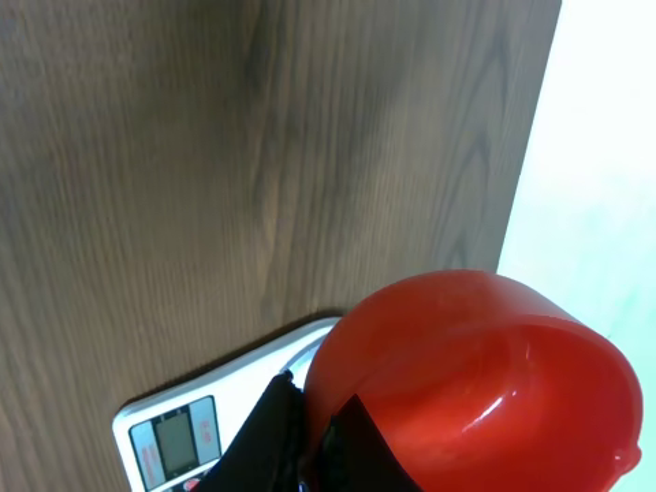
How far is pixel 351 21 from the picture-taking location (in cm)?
27.4

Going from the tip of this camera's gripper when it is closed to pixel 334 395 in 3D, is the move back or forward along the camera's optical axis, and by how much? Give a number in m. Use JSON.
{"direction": "back", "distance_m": 0.018}

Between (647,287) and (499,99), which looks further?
(647,287)

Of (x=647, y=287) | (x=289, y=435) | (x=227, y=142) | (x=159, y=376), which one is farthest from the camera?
(x=647, y=287)

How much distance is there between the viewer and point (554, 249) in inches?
19.96

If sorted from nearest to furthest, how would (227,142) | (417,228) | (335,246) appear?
(227,142) < (335,246) < (417,228)

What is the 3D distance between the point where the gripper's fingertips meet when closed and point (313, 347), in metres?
0.243

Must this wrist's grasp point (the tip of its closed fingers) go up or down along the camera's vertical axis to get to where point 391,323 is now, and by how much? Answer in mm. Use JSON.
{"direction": "up", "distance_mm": 20}

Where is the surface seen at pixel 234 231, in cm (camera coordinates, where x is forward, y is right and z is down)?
(27.7, -5.9, -0.9)

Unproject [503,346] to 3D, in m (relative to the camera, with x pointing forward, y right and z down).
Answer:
(0.108, 0.042, 0.024)

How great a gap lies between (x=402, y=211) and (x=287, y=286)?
12.5 cm

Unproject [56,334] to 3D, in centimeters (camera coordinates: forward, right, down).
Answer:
(22.7, -14.3, 4.6)

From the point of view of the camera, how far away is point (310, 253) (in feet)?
1.087

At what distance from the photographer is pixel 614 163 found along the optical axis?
437mm

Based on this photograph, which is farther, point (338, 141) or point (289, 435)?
point (338, 141)

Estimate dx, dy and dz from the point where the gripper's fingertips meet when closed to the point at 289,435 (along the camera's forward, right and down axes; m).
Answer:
(-0.024, -0.002, -0.003)

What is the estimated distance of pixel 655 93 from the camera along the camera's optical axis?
1.305 ft

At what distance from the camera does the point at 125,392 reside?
0.884 ft

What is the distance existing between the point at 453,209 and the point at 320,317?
17.6 cm

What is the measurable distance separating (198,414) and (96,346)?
85 mm

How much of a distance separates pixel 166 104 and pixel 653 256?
0.460m

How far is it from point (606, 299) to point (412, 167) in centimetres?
28.3

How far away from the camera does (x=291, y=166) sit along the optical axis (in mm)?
287

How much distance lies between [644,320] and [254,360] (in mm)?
405

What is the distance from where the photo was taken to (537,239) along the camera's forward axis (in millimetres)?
518

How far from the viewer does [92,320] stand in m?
0.237

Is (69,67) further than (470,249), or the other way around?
(470,249)
